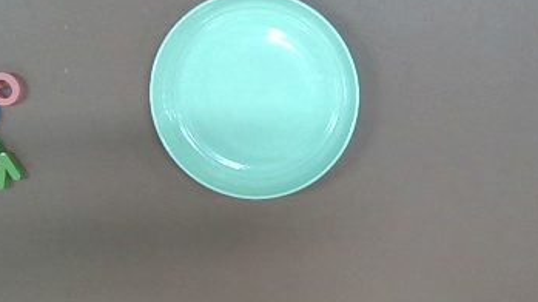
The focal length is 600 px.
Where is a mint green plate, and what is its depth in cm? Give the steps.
Pixel: (255, 87)
Opposite edges: (150, 94), (358, 94)
Size in pixels = 358 - 150 = 208 px
Real size ≈ 19.8 cm
Distance = focal length * real size / size in pixels = 600 * 19.8 / 208 = 57.1 cm
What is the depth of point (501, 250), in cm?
62.0
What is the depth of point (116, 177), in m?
0.61
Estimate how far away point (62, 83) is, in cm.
59.0
